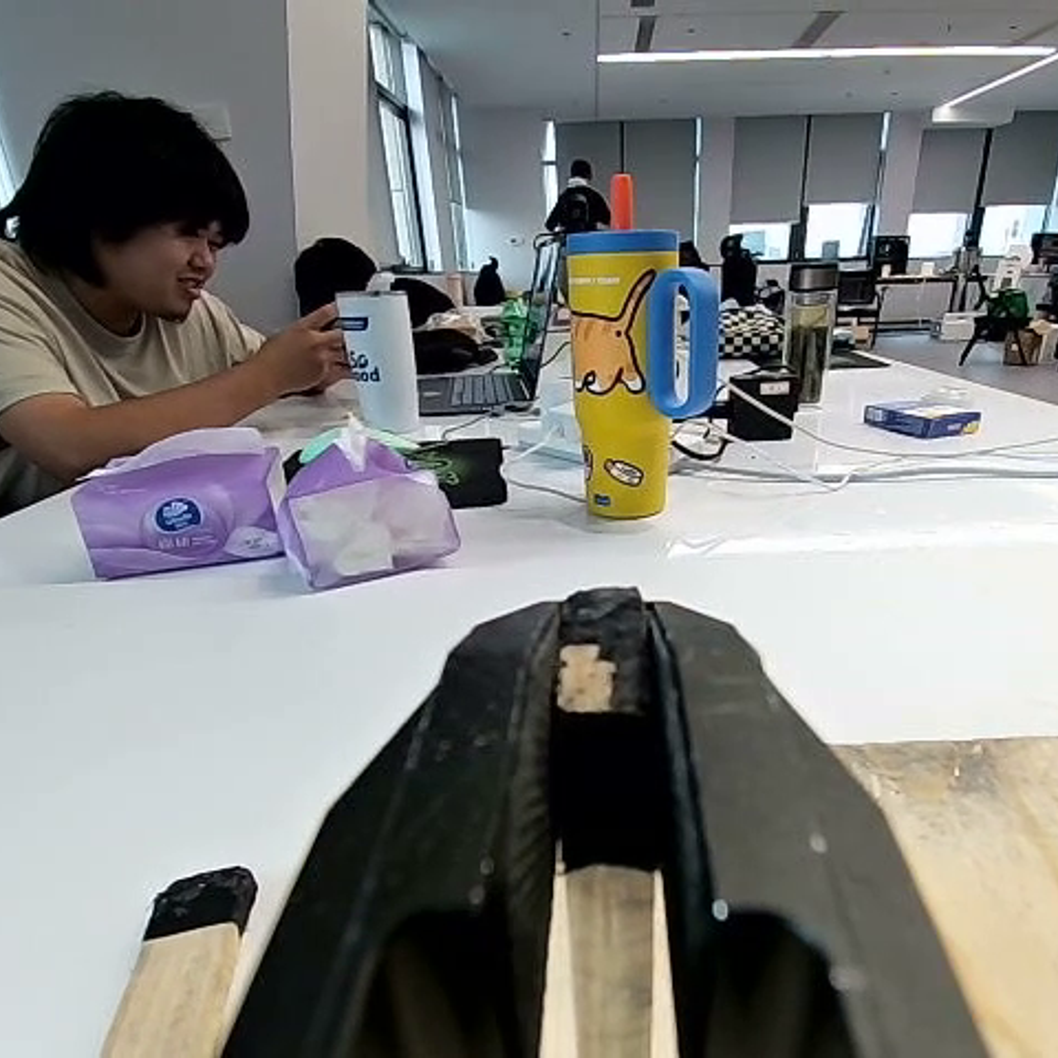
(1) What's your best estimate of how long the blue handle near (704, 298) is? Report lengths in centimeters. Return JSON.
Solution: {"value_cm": 8.6}
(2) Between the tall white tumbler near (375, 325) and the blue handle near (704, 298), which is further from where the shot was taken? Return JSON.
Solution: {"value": "tall white tumbler"}
